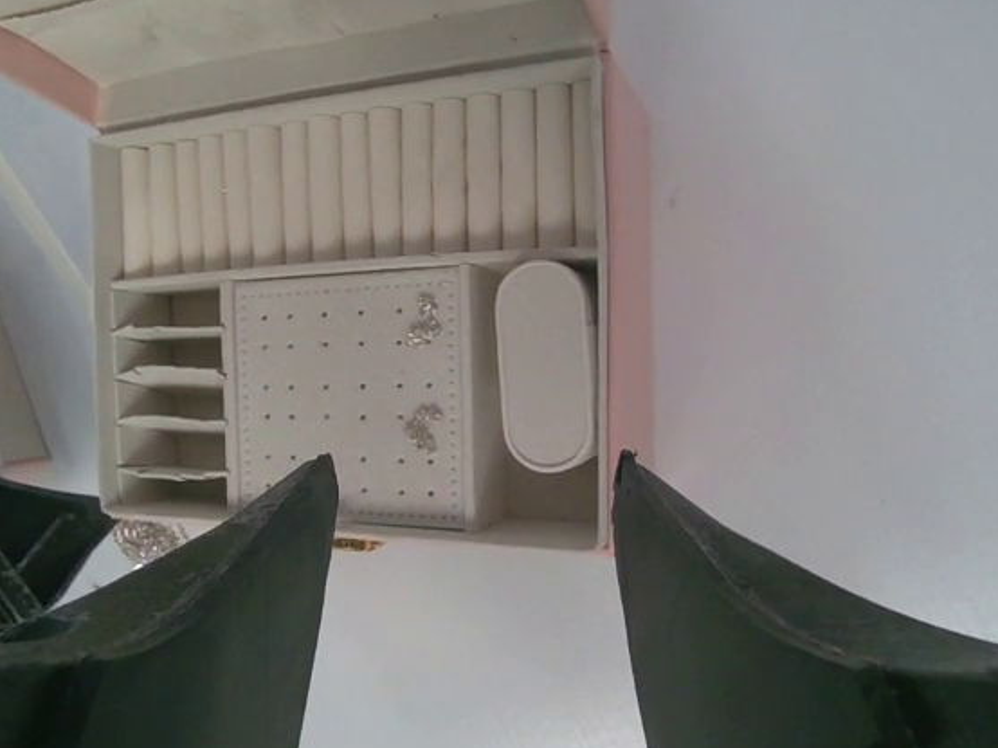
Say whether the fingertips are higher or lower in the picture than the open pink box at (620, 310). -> The fingertips are lower in the picture.
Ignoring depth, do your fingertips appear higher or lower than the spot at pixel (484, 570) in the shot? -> In the shot, the fingertips appear higher than the spot at pixel (484, 570).
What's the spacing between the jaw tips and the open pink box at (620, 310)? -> Distance from the fingertips to the open pink box at (620, 310): 5.4 in.
